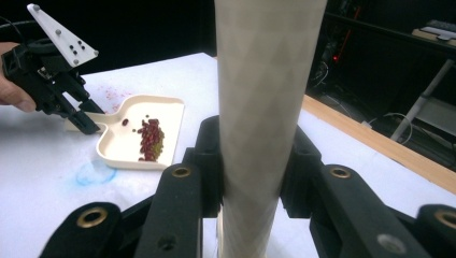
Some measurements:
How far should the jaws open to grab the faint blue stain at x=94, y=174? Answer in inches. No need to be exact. Approximately 2 in.
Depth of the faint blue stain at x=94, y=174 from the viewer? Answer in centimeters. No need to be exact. Approximately 30 cm.
